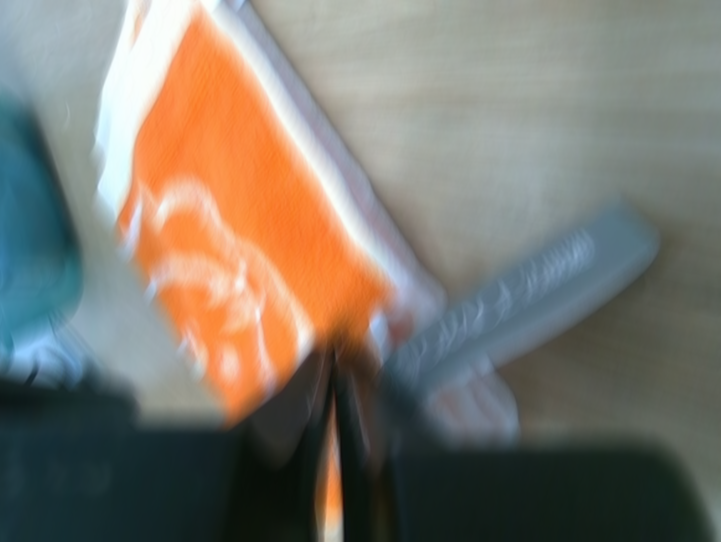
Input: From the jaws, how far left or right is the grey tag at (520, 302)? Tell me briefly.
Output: About 39 millimeters to the right.
